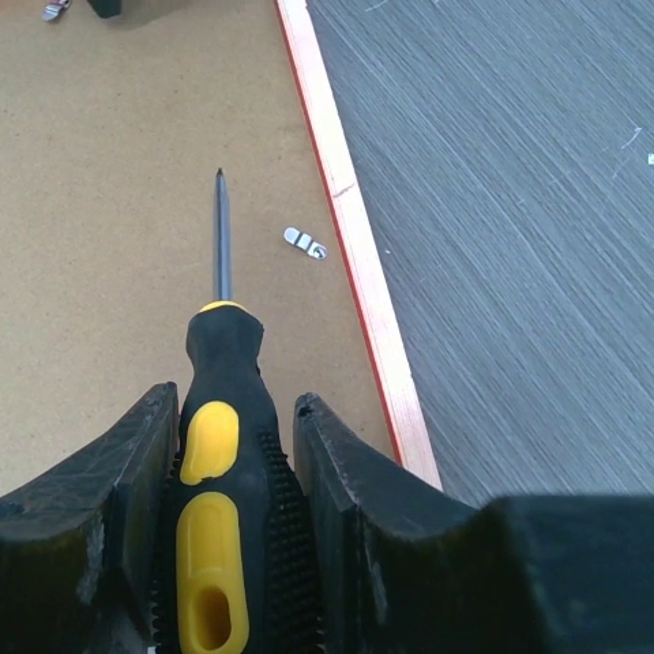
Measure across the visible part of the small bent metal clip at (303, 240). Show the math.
Real size ≈ 2.3 cm
Edge pixels: (287, 230), (326, 256)
Size in the image = √((326 − 287)² + (256 − 230)²) = 47 px
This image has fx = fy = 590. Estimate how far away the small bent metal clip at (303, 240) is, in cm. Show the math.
Depth = focal length × real size / size in the image = 590 × 2.3 / 47 = 28.9 cm
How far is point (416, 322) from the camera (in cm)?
29.4
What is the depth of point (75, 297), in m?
0.281
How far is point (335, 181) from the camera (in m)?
0.297
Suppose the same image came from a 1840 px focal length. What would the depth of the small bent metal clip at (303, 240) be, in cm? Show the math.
Depth = focal length × real size / size in the image = 1840 × 2.3 / 47 = 90.0 cm
